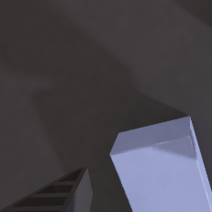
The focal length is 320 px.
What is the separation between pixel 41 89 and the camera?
146 millimetres

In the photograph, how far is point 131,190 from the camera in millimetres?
133

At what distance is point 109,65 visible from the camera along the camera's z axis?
0.134 m

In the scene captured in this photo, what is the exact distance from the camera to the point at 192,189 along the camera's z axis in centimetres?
12.6

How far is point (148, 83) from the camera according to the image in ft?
0.437

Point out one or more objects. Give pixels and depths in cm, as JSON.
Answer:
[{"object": "block", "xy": [173, 204], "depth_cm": 13.1}]

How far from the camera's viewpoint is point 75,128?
14.9 cm

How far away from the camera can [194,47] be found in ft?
0.402

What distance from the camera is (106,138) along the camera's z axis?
0.148 m
